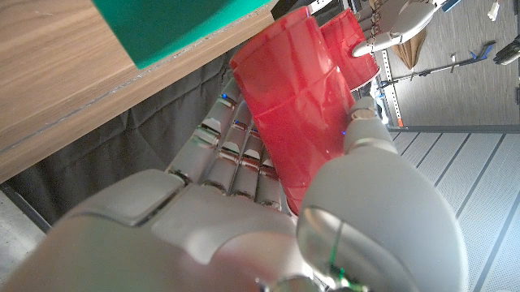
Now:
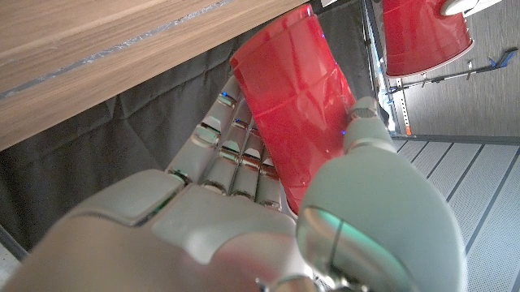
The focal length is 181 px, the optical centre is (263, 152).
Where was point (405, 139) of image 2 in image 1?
[398, 130]
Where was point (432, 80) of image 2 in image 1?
[420, 74]
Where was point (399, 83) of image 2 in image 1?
[389, 78]
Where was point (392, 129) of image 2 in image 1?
[386, 122]
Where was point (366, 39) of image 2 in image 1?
hidden
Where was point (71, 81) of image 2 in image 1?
[99, 105]
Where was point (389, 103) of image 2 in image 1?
[381, 97]
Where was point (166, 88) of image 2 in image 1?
[169, 101]
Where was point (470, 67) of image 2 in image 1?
[453, 61]
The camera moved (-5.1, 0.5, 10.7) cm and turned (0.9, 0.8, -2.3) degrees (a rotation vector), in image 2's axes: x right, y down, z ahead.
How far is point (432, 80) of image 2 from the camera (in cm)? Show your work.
Same point in image 1: (420, 74)
Lens distortion: small, but non-square pixels can throw off triangulation
Depth ≈ 170.5 cm
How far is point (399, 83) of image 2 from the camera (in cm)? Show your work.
Same point in image 1: (389, 78)
Lens distortion: small, but non-square pixels can throw off triangulation
Depth ≈ 192.6 cm
